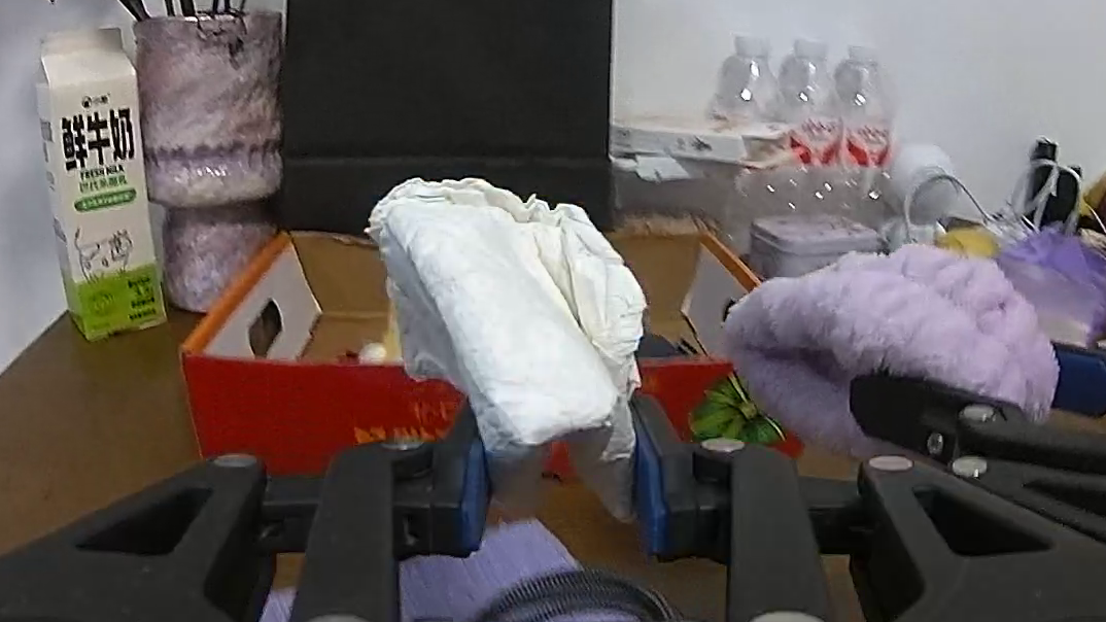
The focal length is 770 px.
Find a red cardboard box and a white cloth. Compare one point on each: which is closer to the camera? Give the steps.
Red cardboard box: pixel (279, 383), depth ≈ 35.0 cm
White cloth: pixel (514, 300), depth ≈ 13.3 cm
Compare the depths: 13.3 < 35.0
Closer: white cloth
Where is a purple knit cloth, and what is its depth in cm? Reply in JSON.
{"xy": [931, 314], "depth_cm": 17.3}
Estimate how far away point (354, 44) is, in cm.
55.3
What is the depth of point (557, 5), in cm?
56.0
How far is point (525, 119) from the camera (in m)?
0.58
